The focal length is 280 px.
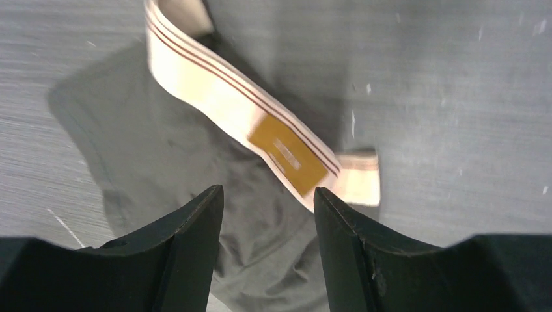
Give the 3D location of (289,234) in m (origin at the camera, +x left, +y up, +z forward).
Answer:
(-0.014, -0.059, 0.220)

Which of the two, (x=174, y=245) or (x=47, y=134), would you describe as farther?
(x=47, y=134)

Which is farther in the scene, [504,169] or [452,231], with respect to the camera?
[452,231]

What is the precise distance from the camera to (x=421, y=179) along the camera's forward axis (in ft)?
0.629

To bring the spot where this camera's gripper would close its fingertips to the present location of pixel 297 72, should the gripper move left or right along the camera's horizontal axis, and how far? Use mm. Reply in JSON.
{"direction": "right", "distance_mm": 20}

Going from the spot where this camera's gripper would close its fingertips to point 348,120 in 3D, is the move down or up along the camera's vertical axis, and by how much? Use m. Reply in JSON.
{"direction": "up", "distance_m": 0.044}

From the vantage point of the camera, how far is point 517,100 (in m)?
0.159

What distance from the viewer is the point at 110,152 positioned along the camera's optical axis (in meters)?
0.255

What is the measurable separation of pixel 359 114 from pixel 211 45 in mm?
111

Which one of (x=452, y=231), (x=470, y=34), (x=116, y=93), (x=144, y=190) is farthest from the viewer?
(x=144, y=190)

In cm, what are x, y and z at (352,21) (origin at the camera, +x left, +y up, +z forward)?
(-4.7, 8.2, 16.5)

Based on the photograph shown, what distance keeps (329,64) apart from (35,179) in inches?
12.78

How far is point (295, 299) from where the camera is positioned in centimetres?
24.3

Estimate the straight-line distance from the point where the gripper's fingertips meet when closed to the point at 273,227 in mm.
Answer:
80

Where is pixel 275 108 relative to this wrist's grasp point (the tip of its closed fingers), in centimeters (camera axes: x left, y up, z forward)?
(-0.5, 5.0, 3.0)

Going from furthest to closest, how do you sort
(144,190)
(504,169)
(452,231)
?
(144,190), (452,231), (504,169)

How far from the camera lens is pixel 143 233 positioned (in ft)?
0.274

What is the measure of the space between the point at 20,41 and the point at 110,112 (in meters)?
0.094

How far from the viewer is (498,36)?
0.493 ft

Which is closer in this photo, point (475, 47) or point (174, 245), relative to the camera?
point (174, 245)

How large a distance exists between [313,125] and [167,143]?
122 millimetres

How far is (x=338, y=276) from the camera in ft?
0.315

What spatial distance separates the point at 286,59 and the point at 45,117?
9.21 inches

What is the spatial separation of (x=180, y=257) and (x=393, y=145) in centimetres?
15.6

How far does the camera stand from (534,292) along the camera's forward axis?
3.0cm

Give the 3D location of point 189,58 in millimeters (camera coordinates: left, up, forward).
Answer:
(50, 61, 169)

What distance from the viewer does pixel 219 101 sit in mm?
182
